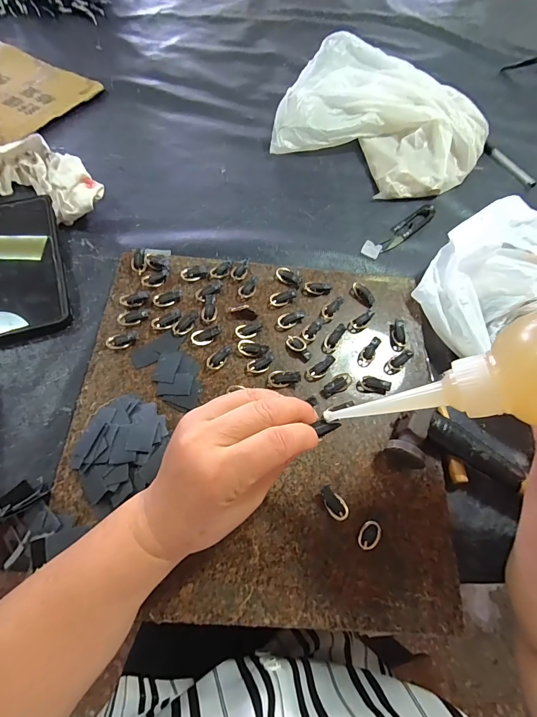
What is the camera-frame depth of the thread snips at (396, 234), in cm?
39.9
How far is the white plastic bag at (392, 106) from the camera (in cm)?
46.5
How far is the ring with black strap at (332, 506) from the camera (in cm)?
25.5
